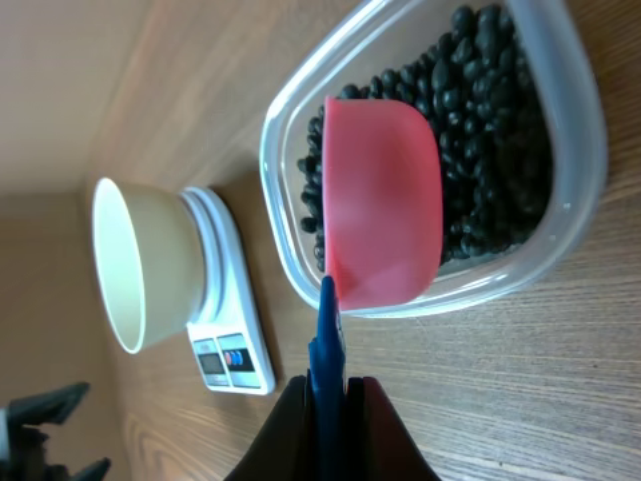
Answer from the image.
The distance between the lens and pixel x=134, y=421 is 0.948 metres.
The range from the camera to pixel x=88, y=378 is 1.060 metres.
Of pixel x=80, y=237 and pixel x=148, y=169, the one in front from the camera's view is pixel x=148, y=169.
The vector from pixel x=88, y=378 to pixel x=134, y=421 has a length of 0.201 metres.
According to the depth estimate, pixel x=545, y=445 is 0.207 metres from the camera.
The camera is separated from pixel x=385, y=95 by 0.194 metres.
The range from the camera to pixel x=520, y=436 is 0.217 metres.
